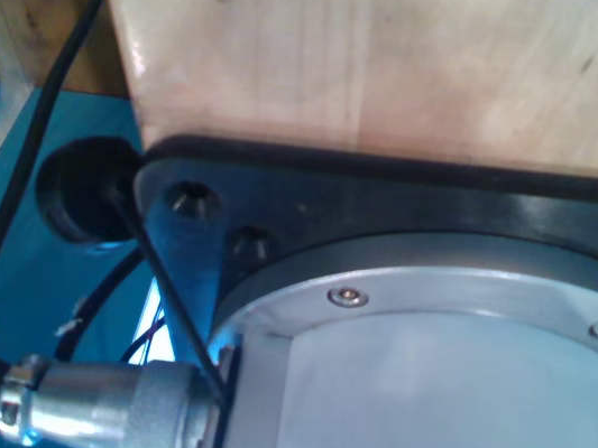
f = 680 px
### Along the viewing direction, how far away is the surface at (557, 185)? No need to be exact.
It's 118 mm away.

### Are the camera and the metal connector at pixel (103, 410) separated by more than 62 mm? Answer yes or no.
yes

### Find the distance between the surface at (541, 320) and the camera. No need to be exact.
Somewhere near 130 mm.

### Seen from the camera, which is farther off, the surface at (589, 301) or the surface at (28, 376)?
The farther one is the surface at (28, 376).

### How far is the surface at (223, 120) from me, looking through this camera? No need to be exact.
Close to 120 mm.

